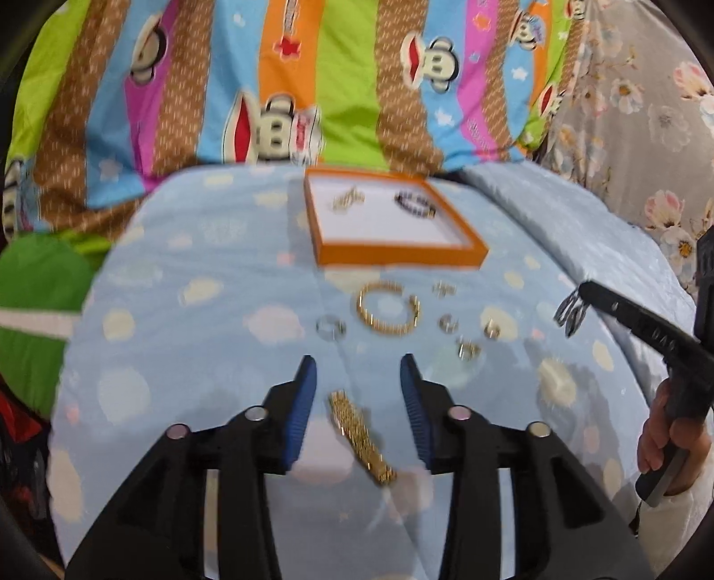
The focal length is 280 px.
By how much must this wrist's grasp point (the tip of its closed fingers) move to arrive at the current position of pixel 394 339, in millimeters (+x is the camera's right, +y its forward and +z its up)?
(32, 98, -7)

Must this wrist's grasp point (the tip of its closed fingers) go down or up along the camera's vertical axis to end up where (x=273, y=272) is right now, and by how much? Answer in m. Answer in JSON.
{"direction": "up", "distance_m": 0.051}

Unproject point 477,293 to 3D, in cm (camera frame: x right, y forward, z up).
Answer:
(13.8, 29.3, -0.5)

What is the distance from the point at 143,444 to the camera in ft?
0.391

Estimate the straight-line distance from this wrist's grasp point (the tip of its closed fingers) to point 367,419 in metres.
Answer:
0.071

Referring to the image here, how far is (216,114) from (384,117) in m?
0.375

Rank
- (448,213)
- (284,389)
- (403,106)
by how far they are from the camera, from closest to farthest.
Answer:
(284,389) < (448,213) < (403,106)

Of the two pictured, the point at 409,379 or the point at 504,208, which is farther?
the point at 504,208

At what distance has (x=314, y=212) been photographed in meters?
0.299

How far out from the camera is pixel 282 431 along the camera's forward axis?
0.233 ft

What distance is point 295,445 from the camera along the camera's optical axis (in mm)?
74

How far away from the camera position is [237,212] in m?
0.317

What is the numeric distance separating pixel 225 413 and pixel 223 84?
0.579 meters

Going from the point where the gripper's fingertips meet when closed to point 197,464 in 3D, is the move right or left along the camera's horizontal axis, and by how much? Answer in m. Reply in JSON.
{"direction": "left", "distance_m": 0.047}

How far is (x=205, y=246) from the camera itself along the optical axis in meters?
0.263

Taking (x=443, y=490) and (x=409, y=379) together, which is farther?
(x=443, y=490)

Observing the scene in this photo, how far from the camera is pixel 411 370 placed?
0.343ft

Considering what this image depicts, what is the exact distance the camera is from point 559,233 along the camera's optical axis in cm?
43.2

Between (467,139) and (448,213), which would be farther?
(467,139)

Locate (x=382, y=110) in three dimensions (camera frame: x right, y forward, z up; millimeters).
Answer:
(59, 534, 411)

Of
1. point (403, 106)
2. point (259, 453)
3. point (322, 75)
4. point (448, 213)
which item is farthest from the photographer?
point (403, 106)

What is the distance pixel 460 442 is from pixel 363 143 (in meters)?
0.623

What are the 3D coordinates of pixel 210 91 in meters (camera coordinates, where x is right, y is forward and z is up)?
(-0.302, 0.395, 0.409)

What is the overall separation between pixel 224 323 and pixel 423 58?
0.788m

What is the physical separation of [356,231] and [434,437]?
28.8 cm

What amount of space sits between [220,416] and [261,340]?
0.226ft

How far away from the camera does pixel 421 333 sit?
23.8 centimetres
